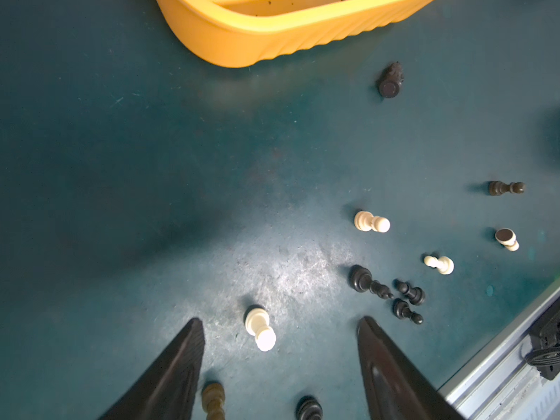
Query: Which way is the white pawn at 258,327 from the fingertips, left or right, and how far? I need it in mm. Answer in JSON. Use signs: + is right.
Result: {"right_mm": -15}
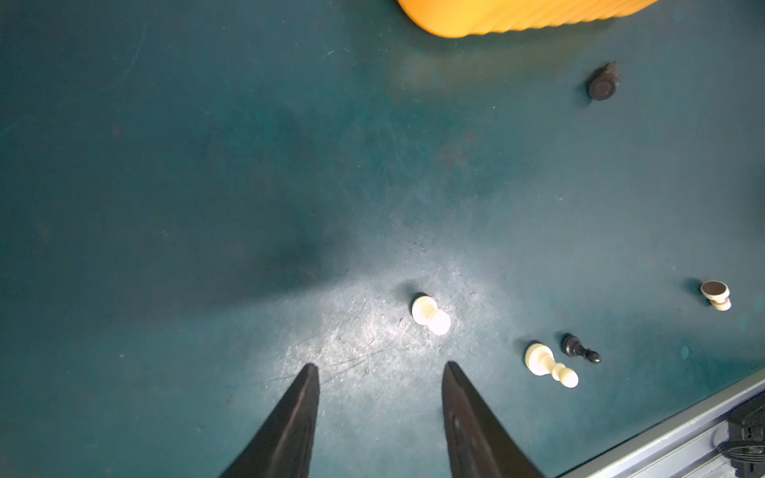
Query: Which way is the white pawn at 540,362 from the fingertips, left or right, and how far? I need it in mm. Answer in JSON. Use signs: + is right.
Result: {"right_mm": 117}
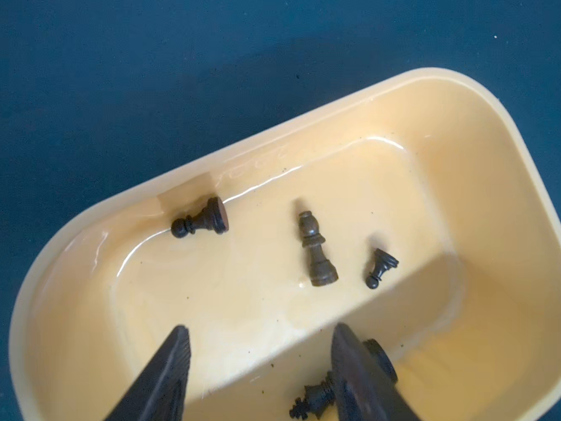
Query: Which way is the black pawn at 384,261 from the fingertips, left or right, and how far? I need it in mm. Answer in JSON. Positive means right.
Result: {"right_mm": 79}
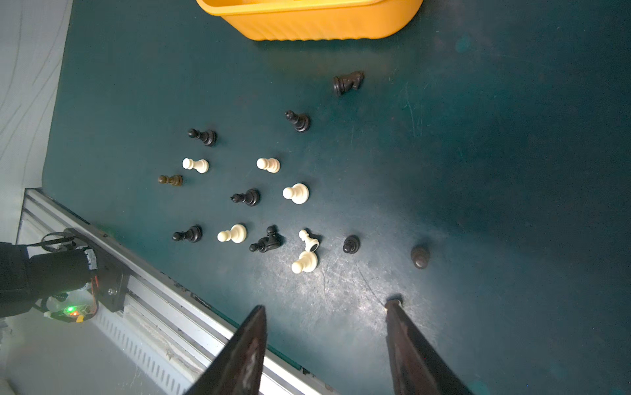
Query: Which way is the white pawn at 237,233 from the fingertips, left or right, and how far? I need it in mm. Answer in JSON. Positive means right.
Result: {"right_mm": -102}
